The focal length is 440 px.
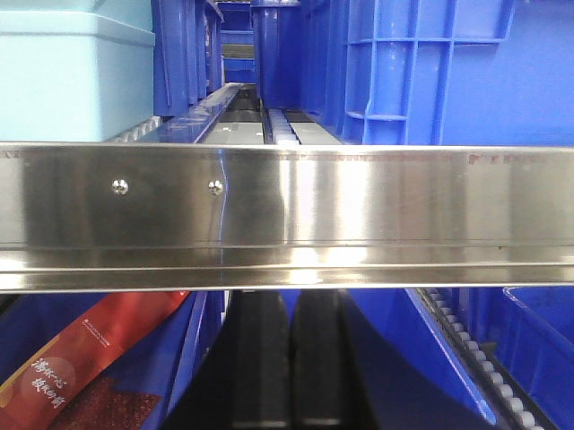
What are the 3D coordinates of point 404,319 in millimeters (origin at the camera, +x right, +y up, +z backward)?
(242, -245, -909)

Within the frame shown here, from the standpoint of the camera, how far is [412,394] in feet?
0.23

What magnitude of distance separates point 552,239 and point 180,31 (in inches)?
18.39

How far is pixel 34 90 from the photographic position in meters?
0.34

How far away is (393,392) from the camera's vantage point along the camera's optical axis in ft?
0.23

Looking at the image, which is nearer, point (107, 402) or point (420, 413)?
point (420, 413)

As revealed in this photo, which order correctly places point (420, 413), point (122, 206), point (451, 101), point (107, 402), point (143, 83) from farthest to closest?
point (107, 402), point (143, 83), point (451, 101), point (122, 206), point (420, 413)

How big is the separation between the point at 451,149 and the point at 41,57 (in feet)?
0.98

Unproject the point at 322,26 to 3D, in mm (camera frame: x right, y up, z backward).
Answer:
(41, 197, -506)

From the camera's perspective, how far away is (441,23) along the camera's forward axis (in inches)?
12.17

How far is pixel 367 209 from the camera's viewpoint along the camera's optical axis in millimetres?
279

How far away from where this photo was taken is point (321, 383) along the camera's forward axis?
3.13 inches

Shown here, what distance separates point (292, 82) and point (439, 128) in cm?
45.9

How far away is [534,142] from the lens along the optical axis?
339 mm

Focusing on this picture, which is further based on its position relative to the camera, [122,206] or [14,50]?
[14,50]

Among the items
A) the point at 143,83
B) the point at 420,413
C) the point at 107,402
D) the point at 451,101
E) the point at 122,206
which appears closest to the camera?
the point at 420,413

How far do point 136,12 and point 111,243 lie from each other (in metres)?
0.31

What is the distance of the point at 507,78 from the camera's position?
1.090 feet

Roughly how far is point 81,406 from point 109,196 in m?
0.68

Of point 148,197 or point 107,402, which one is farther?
point 107,402

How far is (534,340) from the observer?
80.6 centimetres

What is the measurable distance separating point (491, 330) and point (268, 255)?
33.17 inches

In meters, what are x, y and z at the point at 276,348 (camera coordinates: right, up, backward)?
(-0.002, -0.028, -0.084)
